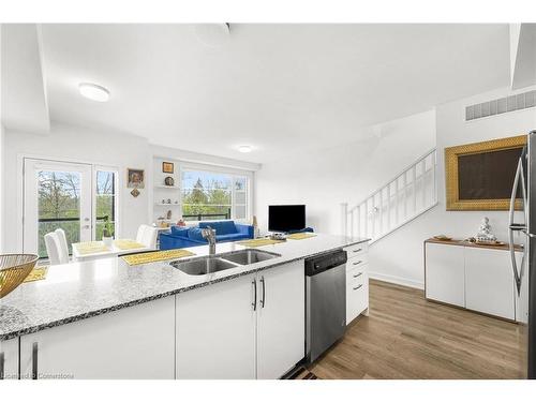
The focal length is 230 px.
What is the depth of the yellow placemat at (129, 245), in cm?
280.1
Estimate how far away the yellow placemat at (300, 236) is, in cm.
278.6
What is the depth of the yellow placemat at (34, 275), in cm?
121.7
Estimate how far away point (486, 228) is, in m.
2.76
